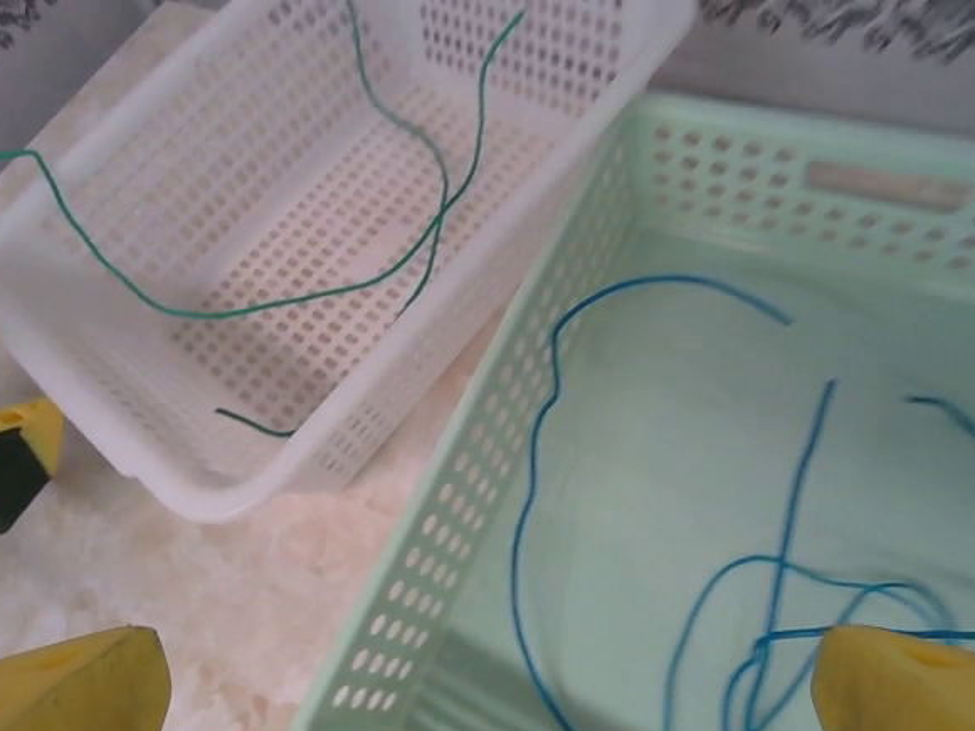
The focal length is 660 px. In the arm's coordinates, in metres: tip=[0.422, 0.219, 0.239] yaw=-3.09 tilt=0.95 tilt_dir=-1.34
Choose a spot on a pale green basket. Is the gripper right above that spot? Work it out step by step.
Pale green basket: at (881, 234)
Spot straight below the gripper: (609, 721)
Offset right in the image: about 0.144 m
Offset up in the image: about 0.198 m
Image right, in the arm's axes = (cos(yaw), sin(yaw)) = (cos(-3.09), sin(-3.09)) = (-0.999, -0.052)
Image up, in the arm's axes = (-sin(yaw), cos(yaw)) = (0.052, -0.999)
Move = offset right * image right + offset up * image up = 0.144 * (-0.999, -0.052) + 0.198 * (0.052, -0.999) = (-0.134, -0.205) m
Goal = tip + move = (0.422, 0.219) + (-0.134, -0.205) = (0.288, 0.014) m
Distance to move = sqrt((-0.134)^2 + (-0.205)^2) = 0.245 m
Lined up (within 0.02 m)? 0.245 >= 0.02, so no
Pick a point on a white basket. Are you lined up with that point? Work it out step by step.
White basket: at (246, 180)
Spot straight below the gripper: (609, 721)
Offset right in the image: about -0.202 m
Offset up in the image: about 0.318 m
Image right, in the arm's axes = (cos(yaw), sin(yaw)) = (cos(-3.09), sin(-3.09)) = (-0.999, -0.052)
Image up, in the arm's axes = (-sin(yaw), cos(yaw)) = (0.052, -0.999)
Move = offset right * image right + offset up * image up = -0.202 * (-0.999, -0.052) + 0.318 * (0.052, -0.999) = (0.218, -0.307) m
Goal = tip + move = (0.422, 0.219) + (0.218, -0.307) = (0.640, -0.088) m
Distance to move = sqrt(0.218^2 + (-0.307)^2) = 0.377 m
Lined up (within 0.02 m)? 0.377 >= 0.02, so no
